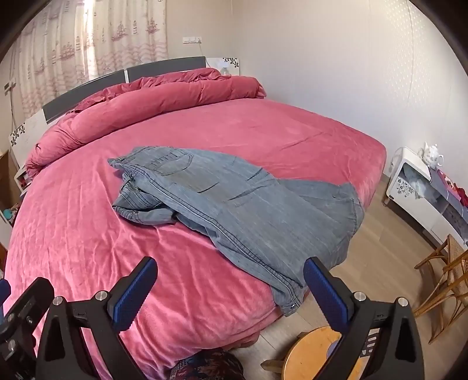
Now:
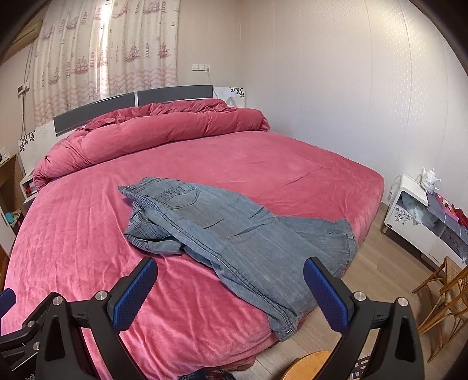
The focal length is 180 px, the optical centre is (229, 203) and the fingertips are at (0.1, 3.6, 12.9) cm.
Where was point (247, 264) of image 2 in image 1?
[246, 230]
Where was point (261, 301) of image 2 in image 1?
[263, 272]
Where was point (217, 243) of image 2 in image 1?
[211, 207]
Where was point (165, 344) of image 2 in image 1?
[159, 325]
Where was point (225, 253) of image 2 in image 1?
[221, 218]
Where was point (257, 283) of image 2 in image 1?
[259, 251]
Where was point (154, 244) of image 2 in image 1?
[144, 214]
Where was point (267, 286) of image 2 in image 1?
[270, 254]
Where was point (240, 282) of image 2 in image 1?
[239, 250]
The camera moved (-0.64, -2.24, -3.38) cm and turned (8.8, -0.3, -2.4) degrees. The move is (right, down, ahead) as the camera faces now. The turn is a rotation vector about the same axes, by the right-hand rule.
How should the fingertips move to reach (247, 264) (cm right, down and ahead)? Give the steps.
Same point in image 1: (246, 230)
Lens distortion: small
Without the rotation = (246, 230) rotated by (-8.8, 0.3, 2.4) degrees = (246, 260)
Parallax in y = 260 - 264 = -4 px, too small to triangulate
Depth ≈ 30.6 cm
Right of the camera ≈ 3.1 cm
Down from the camera ≈ 10.8 cm
From the fingertips = (right, down, depth) - fingertips = (3.1, 10.8, 30.6) - (0.1, 3.6, 12.9) = (3.0, 7.2, 17.7) cm
Between the fingers? no
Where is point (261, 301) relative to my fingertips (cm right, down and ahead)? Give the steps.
Same point in image 1: (263, 272)
Lens distortion: too large to triangulate
Depth ≈ 28.0 cm
Right of the camera ≈ 5.6 cm
Down from the camera ≈ 17.2 cm
From the fingertips = (right, down, depth) - fingertips = (5.6, 17.2, 28.0) - (0.1, 3.6, 12.9) = (5.5, 13.6, 15.1) cm
Between the fingers? no
